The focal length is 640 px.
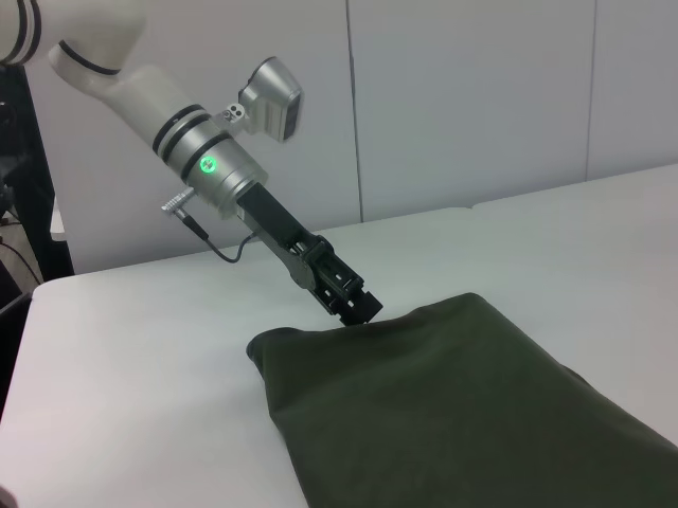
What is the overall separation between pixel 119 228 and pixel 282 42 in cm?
31.8

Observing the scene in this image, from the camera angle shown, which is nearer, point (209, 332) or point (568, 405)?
point (568, 405)

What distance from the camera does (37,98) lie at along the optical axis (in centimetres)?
76.4

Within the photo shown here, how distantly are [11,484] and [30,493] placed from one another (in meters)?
0.021

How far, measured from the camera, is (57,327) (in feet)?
2.216

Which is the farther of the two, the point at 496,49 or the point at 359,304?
the point at 496,49

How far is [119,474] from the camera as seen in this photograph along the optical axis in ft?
1.452

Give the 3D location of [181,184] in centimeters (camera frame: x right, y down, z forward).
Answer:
(-21.4, -9.4, 84.3)

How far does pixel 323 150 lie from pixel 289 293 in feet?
0.850

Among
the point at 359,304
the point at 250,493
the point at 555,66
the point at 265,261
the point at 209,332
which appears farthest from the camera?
the point at 555,66

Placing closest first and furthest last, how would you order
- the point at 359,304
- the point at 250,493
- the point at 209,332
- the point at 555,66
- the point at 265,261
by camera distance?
the point at 250,493 → the point at 359,304 → the point at 209,332 → the point at 265,261 → the point at 555,66

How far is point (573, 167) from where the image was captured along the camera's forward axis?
3.367 ft

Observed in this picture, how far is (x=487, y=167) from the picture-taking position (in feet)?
3.199

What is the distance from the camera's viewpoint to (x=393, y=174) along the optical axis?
0.926 meters

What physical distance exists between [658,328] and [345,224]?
1.545 ft

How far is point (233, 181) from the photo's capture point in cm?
51.8

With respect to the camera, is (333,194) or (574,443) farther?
(333,194)

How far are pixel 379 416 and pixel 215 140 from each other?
0.255 m

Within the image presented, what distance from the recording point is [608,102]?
1.004m

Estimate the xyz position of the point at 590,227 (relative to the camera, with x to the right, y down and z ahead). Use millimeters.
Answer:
(314, -38, 826)

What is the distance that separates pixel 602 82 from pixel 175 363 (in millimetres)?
772

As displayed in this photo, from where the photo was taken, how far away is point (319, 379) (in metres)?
0.527

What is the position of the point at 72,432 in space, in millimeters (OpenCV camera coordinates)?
(-209, 135, 496)
